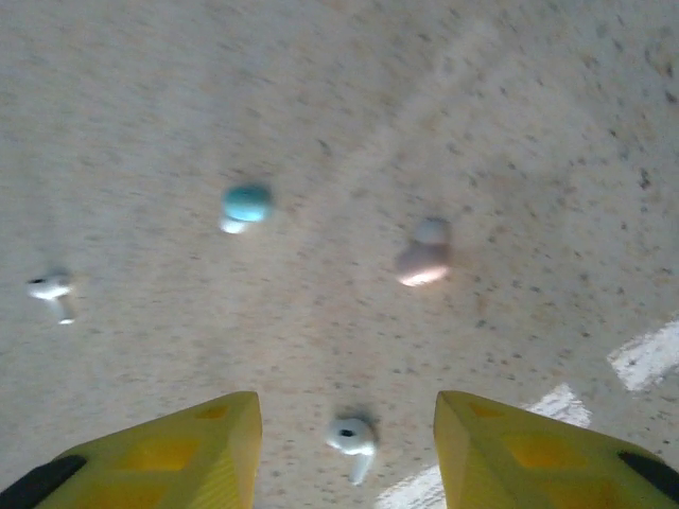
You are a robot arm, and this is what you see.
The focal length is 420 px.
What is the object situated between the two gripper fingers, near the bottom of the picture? It is a white earbud with a short stem.
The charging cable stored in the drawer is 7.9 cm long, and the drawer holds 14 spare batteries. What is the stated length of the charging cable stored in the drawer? 7.9 cm
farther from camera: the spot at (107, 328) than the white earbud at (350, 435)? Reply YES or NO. YES
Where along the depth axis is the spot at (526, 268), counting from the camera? 156 mm
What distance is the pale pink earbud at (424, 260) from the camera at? 170 mm
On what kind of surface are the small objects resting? A speckled, concrete-like surface
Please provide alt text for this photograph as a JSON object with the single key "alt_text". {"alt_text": "Four small earbuds scattered on a speckled surface, with two yellow gripper fingers at the lower edge."}
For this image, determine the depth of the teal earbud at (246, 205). 185 mm
